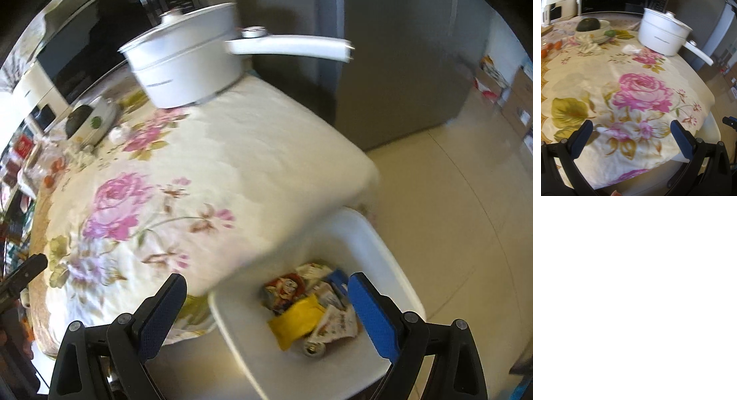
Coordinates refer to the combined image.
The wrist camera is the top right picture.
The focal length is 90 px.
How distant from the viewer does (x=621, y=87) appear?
235 millimetres

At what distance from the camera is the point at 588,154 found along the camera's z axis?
0.138 m

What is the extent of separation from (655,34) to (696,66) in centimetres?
35.8

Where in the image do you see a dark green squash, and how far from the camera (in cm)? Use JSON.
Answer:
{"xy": [588, 24], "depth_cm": 22.3}

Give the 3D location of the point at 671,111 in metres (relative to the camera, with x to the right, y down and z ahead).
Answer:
(0.087, 0.036, 0.237)

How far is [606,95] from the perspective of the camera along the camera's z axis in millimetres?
214

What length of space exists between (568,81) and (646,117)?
22.7cm

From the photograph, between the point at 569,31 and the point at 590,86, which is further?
the point at 569,31

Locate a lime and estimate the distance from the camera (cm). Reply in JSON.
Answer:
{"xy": [610, 33], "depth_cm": 25.3}

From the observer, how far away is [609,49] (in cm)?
30.0

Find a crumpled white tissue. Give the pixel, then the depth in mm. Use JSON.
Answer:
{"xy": [630, 49], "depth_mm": 287}

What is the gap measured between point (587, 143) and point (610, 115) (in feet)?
0.262

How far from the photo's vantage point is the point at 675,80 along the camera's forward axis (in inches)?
12.14

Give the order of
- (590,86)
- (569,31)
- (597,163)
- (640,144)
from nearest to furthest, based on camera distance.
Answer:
1. (597,163)
2. (640,144)
3. (590,86)
4. (569,31)

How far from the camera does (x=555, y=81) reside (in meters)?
0.182

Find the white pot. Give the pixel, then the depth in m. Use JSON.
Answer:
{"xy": [662, 37], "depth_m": 0.295}

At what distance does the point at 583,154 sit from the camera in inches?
5.26

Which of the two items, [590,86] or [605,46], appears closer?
[590,86]

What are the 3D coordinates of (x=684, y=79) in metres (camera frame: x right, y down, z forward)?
(0.183, -0.071, 0.332)

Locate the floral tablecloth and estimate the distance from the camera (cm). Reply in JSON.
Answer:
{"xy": [590, 78], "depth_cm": 22.2}

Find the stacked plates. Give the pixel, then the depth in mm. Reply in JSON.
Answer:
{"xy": [601, 38], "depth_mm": 271}

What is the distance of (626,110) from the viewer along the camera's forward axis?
0.685 feet

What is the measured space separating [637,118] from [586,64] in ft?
0.721
